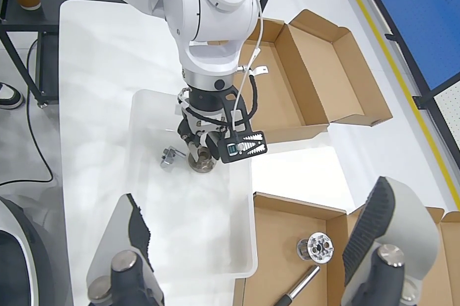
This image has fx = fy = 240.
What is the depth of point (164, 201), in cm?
42.6
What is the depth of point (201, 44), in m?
0.294
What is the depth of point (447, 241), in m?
0.469
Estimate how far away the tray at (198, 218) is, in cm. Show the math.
True size ≈ 21.6 cm
Edge pixels: (125, 188), (251, 180)
Apparent size = √((251 - 125)² + (188 - 180)²) = 126 px
Depth = focal length · true size / apparent size = 240 · 21.6 / 126 = 41.1 cm
